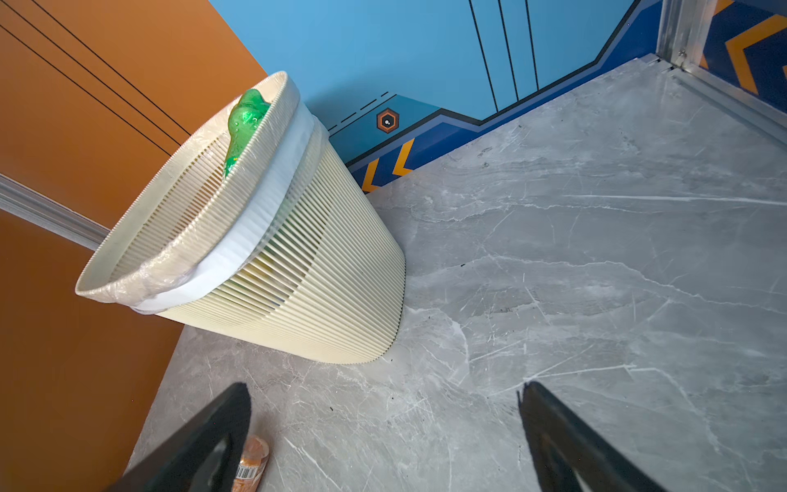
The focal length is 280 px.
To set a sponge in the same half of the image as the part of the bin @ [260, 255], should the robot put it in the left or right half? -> left
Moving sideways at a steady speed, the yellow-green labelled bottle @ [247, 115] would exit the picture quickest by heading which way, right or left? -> left
